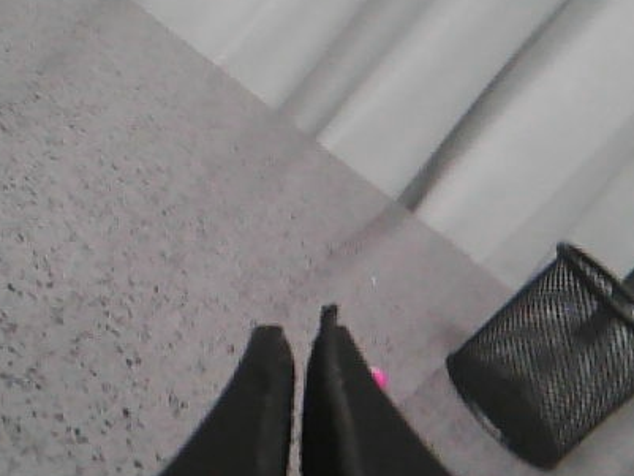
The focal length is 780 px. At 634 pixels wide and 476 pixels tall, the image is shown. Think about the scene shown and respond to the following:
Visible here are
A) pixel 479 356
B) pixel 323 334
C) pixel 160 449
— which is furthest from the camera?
pixel 479 356

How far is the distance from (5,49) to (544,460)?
349 millimetres

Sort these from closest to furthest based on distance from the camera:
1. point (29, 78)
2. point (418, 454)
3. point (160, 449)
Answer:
point (418, 454)
point (160, 449)
point (29, 78)

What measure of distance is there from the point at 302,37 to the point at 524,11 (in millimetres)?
184

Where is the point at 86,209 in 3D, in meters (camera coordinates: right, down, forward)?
(-0.093, -0.012, 0.315)

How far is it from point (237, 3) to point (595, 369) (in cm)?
38.1

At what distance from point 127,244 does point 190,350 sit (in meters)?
0.054

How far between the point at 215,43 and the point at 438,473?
22.79 inches

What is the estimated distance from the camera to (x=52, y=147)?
0.333 meters

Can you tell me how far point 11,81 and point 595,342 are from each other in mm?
309

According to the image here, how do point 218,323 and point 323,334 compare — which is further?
point 218,323

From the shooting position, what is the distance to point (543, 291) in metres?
0.426

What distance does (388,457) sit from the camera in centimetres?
8.0

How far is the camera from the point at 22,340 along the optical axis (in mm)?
236

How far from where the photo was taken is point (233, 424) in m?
0.085

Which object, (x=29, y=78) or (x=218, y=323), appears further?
(x=29, y=78)

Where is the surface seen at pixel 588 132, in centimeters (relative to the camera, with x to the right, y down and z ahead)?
(22.9, -8.9, 65.6)

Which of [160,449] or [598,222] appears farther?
[598,222]

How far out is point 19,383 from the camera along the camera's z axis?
22.3 cm

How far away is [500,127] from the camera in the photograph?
2.206 ft

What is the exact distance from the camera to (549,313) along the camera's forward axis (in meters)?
0.418

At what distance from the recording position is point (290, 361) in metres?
0.101

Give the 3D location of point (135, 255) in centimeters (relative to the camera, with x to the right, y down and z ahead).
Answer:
(-7.3, 0.7, 31.4)
